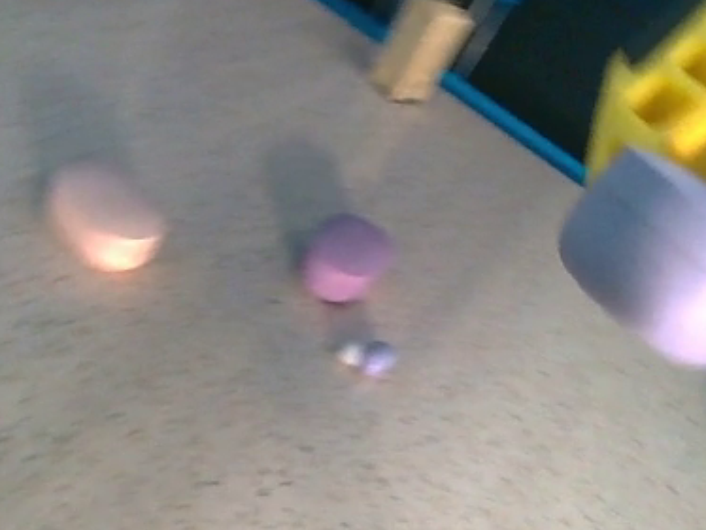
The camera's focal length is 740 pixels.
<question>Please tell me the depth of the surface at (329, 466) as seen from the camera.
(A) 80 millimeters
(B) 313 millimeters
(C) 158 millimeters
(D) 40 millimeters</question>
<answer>(B) 313 millimeters</answer>
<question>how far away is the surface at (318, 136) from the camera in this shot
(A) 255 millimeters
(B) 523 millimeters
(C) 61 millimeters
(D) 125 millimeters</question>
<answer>(B) 523 millimeters</answer>
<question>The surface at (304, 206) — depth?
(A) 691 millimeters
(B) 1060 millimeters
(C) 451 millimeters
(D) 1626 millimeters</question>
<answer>(C) 451 millimeters</answer>
